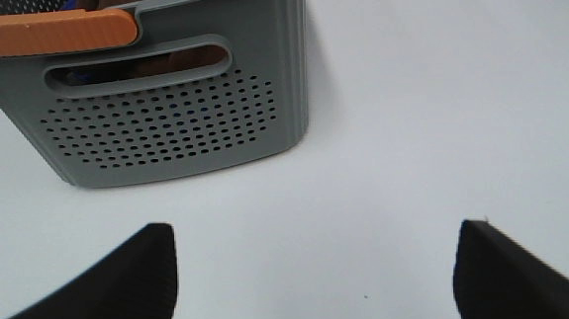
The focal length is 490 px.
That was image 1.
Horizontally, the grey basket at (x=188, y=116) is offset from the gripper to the left.
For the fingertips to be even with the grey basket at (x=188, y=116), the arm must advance 249 mm.
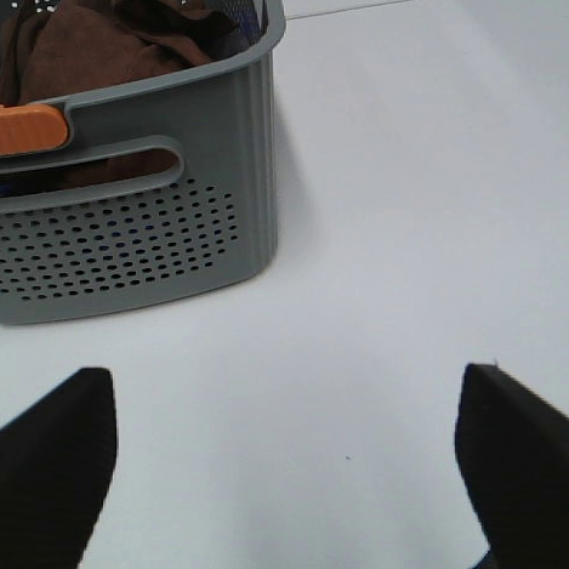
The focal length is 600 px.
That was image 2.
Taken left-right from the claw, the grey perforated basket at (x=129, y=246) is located 94 mm left.
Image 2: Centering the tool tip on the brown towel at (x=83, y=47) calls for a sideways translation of 139 mm left.
